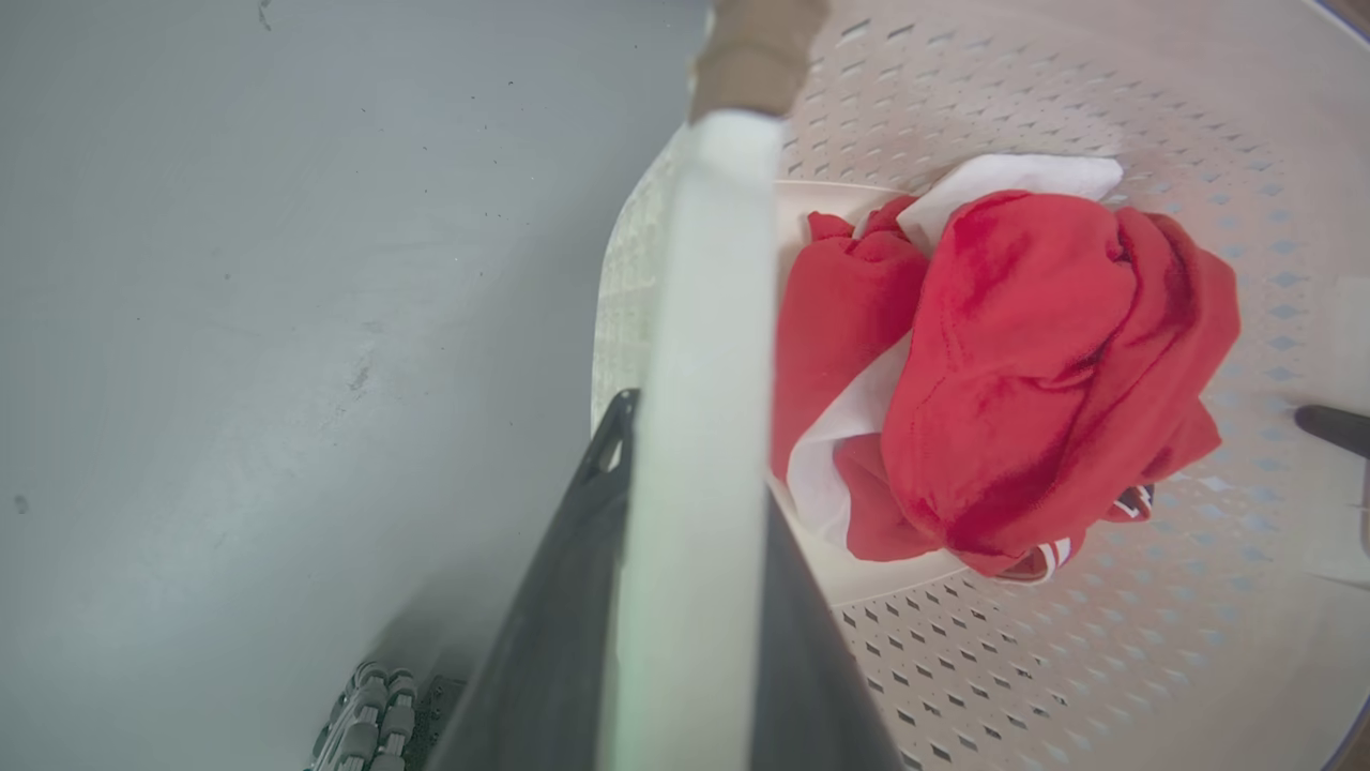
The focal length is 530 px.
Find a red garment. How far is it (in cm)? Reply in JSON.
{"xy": [1077, 306], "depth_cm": 17.7}
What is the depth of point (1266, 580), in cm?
22.0
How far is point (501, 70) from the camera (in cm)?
24.2
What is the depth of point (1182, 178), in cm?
21.6
